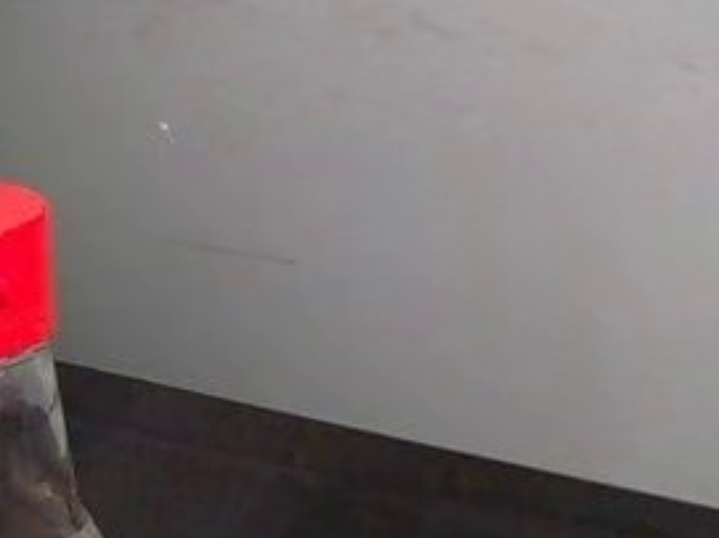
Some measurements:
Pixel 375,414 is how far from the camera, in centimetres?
~80.6 centimetres

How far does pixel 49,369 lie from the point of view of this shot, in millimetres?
~179 millimetres

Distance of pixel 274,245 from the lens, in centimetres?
~78.0 centimetres

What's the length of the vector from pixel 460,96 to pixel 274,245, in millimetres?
~181 millimetres

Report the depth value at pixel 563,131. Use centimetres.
~68.9 centimetres

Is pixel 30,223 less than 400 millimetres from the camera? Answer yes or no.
yes

